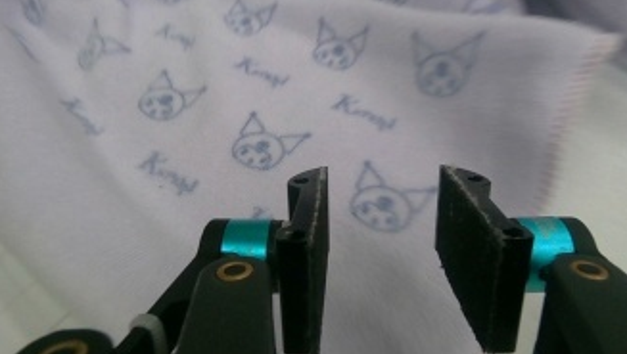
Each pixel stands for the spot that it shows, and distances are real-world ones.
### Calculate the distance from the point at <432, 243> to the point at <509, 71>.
0.084 m

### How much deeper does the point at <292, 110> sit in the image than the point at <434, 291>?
0.045 m

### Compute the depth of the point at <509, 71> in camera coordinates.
0.164 m

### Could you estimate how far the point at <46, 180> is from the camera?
0.163 m

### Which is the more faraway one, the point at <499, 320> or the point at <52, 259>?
the point at <52, 259>

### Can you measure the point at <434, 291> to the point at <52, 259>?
0.126 m

